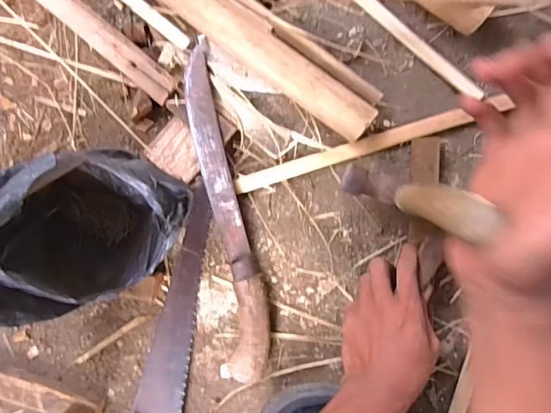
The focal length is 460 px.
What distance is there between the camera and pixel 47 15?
50.5 cm

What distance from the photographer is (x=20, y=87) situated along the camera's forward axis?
522 millimetres

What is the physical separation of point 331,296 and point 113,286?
0.241 metres

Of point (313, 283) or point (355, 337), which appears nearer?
point (355, 337)

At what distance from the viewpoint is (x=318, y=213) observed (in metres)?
0.524

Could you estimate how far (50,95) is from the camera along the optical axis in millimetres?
523

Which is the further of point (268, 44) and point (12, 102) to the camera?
point (12, 102)

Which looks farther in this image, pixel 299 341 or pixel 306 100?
pixel 299 341

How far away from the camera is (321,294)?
1.734 ft

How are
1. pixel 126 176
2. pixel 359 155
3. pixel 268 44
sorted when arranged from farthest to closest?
pixel 359 155 > pixel 268 44 > pixel 126 176

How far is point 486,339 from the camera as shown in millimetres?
272

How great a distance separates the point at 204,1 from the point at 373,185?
24.7 cm

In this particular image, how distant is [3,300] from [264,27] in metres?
0.365

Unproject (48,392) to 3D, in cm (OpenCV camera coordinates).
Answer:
(-26.4, 21.6, 52.8)

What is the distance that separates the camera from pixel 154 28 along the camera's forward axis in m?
0.498

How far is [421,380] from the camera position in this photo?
0.445m

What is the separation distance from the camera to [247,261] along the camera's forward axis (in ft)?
1.665

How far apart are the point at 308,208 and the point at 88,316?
0.945 feet

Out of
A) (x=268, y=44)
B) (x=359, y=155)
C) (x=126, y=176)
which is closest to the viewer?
(x=126, y=176)

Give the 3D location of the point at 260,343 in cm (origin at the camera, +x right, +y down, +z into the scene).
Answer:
(-1.7, 14.9, 50.5)

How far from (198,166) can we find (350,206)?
17.5cm

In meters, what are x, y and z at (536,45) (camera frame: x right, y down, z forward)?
(0.144, -0.089, 0.266)

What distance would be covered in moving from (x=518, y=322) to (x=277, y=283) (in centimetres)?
29.9
